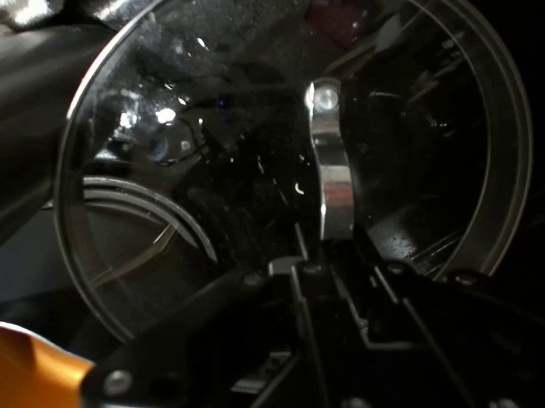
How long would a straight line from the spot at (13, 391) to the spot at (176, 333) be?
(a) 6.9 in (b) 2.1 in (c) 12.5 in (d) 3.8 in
c
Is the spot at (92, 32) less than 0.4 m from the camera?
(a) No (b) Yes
b
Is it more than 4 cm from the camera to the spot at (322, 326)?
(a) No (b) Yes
b
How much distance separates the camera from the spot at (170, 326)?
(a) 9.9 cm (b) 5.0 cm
a
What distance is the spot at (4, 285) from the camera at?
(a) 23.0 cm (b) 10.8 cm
a
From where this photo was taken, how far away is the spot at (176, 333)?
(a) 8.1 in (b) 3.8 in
b
